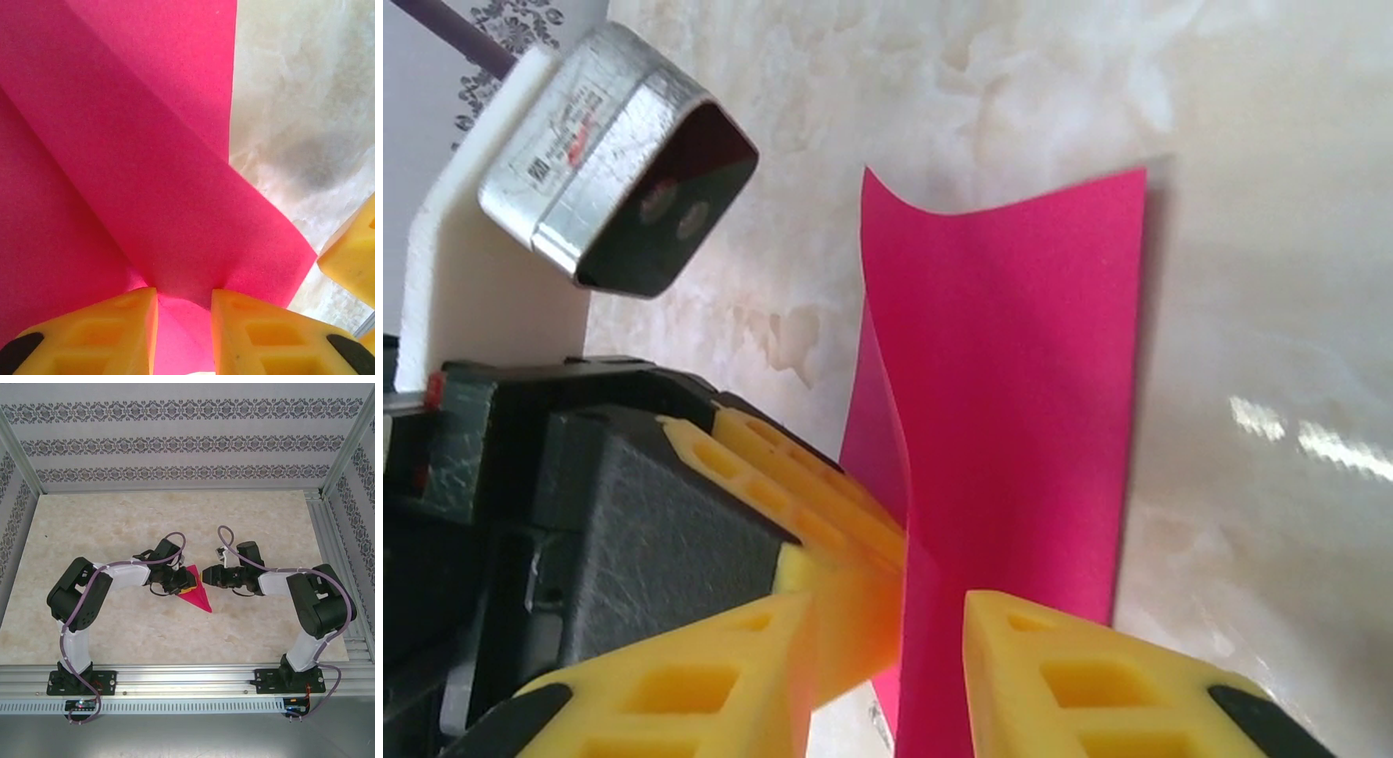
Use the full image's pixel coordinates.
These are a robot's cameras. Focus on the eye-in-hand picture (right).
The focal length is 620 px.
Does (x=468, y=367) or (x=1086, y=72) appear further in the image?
(x=1086, y=72)

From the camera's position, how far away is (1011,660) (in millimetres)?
69

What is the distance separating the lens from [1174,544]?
0.370 ft

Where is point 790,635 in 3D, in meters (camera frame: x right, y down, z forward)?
(-0.012, 0.030, 0.075)

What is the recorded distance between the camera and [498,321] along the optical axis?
0.126 m

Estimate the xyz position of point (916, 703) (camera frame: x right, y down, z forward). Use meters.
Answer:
(0.005, 0.058, 0.112)

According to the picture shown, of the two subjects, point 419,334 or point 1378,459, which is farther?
point 419,334

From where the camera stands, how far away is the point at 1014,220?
149 millimetres

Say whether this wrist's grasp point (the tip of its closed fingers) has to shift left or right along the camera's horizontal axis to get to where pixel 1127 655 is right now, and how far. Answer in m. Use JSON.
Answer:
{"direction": "right", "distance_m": 0.026}

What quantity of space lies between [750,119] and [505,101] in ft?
0.628

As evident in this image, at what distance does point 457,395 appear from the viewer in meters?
0.104

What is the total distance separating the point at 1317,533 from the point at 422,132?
2.293ft

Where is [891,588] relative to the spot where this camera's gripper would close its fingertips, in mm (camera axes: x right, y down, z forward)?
(0, 3, 24)

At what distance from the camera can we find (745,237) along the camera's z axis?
27.3cm

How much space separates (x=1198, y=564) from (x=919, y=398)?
0.253ft

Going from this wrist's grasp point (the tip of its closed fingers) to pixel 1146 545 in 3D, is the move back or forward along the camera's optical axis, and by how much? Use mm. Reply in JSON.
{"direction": "forward", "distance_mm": 24}

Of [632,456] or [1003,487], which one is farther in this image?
[1003,487]

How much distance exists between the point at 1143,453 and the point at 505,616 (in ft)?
0.393

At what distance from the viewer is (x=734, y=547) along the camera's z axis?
0.337 feet

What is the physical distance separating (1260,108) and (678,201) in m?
0.107

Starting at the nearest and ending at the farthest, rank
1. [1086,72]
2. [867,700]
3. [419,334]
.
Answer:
[419,334] → [1086,72] → [867,700]

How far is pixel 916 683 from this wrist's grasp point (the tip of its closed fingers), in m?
0.027

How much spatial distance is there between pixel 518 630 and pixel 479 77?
0.630 meters

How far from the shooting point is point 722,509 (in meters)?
0.104

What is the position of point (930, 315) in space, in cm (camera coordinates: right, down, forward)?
(1.1, -1.9, 16.6)

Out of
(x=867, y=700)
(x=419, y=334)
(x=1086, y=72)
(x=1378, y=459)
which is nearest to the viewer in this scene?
(x=1378, y=459)

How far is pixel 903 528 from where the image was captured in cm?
16.7
